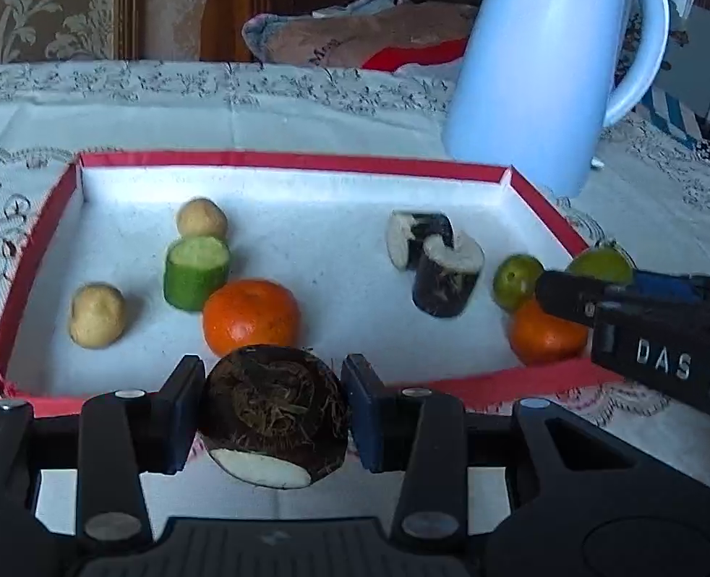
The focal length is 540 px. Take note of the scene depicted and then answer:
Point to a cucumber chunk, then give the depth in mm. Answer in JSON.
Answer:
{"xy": [196, 270], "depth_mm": 248}

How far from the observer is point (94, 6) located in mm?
846

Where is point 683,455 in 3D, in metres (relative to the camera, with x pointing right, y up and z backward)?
(0.181, -0.093, -0.245)

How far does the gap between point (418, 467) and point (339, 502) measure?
135mm

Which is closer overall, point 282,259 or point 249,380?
point 249,380

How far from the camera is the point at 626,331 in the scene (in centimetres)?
14.8

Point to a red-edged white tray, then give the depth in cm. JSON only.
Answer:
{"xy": [279, 160], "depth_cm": 34.7}

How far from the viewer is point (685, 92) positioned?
288.7cm

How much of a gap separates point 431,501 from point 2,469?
6.3cm

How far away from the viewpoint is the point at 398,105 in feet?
1.87

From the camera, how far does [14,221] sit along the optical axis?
0.29 m

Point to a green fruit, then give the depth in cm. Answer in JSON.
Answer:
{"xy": [518, 280], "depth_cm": 29.6}

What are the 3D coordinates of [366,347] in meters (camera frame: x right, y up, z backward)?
(0.006, -0.029, -0.271)

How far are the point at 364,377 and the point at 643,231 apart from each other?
1.363 feet

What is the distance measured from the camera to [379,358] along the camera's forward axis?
0.27 meters

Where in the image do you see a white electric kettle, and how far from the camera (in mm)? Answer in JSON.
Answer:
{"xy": [546, 59], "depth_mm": 404}

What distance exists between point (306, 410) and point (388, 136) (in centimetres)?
40.6

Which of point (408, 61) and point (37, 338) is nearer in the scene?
point (37, 338)

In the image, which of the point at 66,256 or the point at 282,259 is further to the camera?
the point at 282,259

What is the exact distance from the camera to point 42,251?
241 millimetres

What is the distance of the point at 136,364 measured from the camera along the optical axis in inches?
9.08
